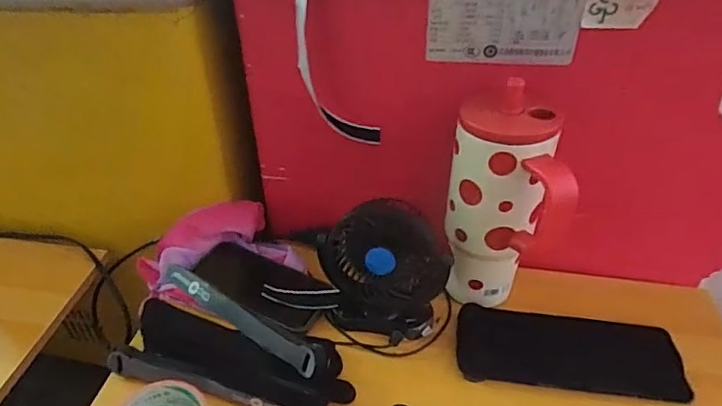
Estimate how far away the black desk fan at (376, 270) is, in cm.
52.5
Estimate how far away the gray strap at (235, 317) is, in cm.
50.8
